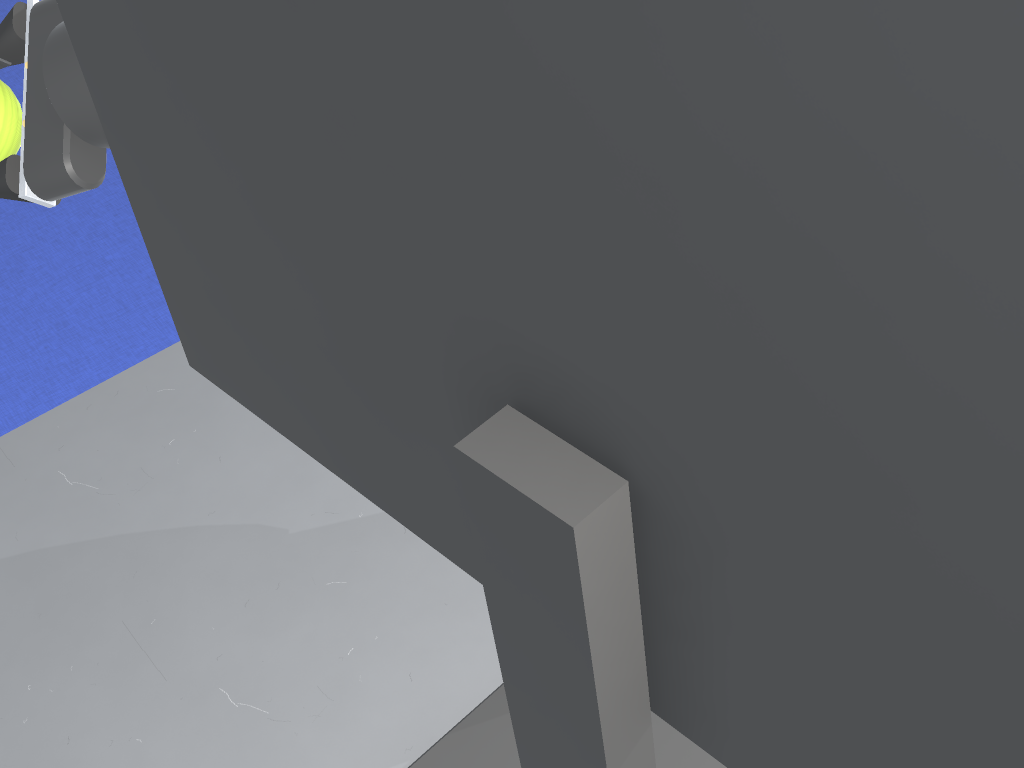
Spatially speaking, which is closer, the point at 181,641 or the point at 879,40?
the point at 879,40

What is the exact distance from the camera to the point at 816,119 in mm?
325

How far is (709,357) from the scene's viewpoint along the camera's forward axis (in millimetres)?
405

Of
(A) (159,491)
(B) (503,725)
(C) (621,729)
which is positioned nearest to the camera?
(C) (621,729)

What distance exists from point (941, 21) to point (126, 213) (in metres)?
2.249

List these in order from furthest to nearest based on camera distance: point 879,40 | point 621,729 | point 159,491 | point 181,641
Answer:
point 159,491 > point 181,641 > point 621,729 > point 879,40

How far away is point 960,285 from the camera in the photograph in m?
0.321

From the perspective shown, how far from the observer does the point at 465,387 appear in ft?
1.725

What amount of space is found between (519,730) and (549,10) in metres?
0.328

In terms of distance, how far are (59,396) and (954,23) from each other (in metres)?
1.964

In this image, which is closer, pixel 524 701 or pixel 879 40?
pixel 879 40

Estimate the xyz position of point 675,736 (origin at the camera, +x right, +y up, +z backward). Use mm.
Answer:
(78, -168, -717)

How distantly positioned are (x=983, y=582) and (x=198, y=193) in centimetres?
36.0

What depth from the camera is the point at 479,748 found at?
2.379ft

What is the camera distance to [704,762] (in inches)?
27.75

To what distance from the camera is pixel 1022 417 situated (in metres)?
0.330

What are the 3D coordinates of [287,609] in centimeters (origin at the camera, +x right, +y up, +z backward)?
(-12.2, -12.2, -81.4)

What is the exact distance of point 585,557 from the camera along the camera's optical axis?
0.476 metres

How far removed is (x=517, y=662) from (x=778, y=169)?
0.274m

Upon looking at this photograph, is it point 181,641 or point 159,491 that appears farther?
point 159,491

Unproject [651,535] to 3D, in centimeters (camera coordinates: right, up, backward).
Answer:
(4.5, -4.9, -48.6)

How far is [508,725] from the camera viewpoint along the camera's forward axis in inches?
28.84

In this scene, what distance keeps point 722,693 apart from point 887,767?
7.0cm
